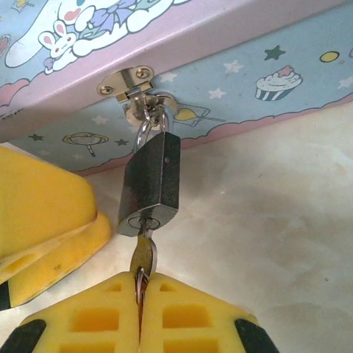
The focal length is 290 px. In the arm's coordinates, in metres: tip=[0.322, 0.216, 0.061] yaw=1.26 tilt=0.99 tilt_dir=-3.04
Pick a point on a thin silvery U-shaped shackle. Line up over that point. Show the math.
Thin silvery U-shaped shackle: at (153, 125)
Where the gripper would land: (193, 294)
Offset right in the image ≈ 0.008 m, after correcting for the viewing angle (in raw pixels, the point is left of the landing spot)
Offset up in the image ≈ 0.061 m
Image right, in the arm's axes = (cos(yaw), sin(yaw)) = (cos(1.26), sin(1.26)) = (0.306, 0.952)
Image up, in the arm's axes = (-sin(yaw), cos(yaw)) = (-0.952, 0.306)
Move = offset right · image right + offset up · image up = 0.008 · (0.306, 0.952) + 0.061 · (-0.952, 0.306) = (-0.056, 0.026) m
New position = tip + move = (0.322, 0.216) + (-0.056, 0.026) = (0.266, 0.242) m
Length of the move = √((-0.056)² + 0.026²) = 0.062 m
Lined up before the move (within 0.02 m)? 0.062 ≥ 0.02, so no
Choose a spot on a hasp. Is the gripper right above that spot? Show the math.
Hasp: at (124, 78)
Where the gripper would land: (193, 294)
Offset right in the image ≈ 0.008 m, after correcting for the viewing angle (in raw pixels, the point is left of the landing spot)
Offset up in the image ≈ 0.068 m
Image right, in the arm's axes = (cos(yaw), sin(yaw)) = (cos(1.26), sin(1.26)) = (0.306, 0.952)
Image up, in the arm's axes = (-sin(yaw), cos(yaw)) = (-0.952, 0.306)
Move = offset right · image right + offset up · image up = 0.008 · (0.306, 0.952) + 0.068 · (-0.952, 0.306) = (-0.062, 0.028) m
New position = tip + move = (0.322, 0.216) + (-0.062, 0.028) = (0.260, 0.244) m
Length of the move = √((-0.062)² + 0.028²) = 0.068 m
Lined up (within 0.02 m)? 0.068 ≥ 0.02, so no
